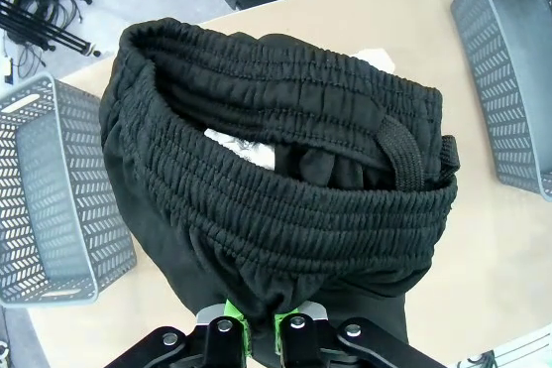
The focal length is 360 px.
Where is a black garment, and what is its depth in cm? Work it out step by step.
Position in the image: (337, 229)
Edge pixels: (228, 298), (311, 46)
Apparent size = √((311 - 228)² + (298 - 46)²) = 265 px
Real size ≈ 8.7 cm
Distance = focal length × real size / apparent size = 360 × 8.7 / 265 = 11.8 cm
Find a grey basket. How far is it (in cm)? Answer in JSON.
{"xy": [513, 7], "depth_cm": 41.2}
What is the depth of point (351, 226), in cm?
11.1
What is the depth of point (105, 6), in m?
1.45
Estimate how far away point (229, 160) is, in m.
0.10
